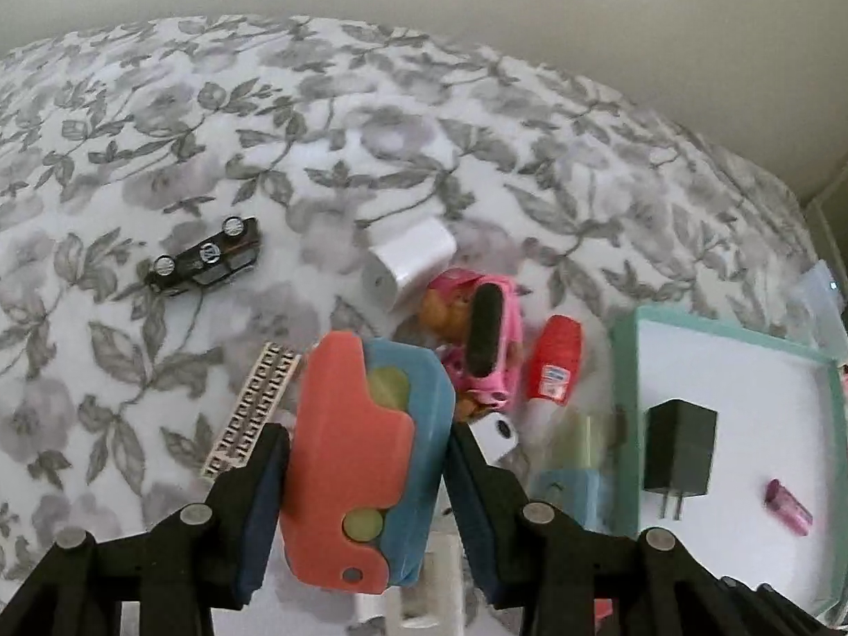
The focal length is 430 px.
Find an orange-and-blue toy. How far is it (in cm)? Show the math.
Location: (376, 404)
Edge pixels: (291, 451), (439, 478)
Apparent size = √((439 − 291)² + (478 − 451)²) = 150 px
Real size ≈ 3.9 cm
Depth = focal length × real size ÷ apparent size = 430 × 3.9 ÷ 150 = 11.2 cm
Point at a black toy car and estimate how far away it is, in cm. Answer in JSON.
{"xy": [230, 250], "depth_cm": 22.4}
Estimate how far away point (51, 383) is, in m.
0.213
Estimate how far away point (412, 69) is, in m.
0.345
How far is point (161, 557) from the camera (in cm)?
6.3
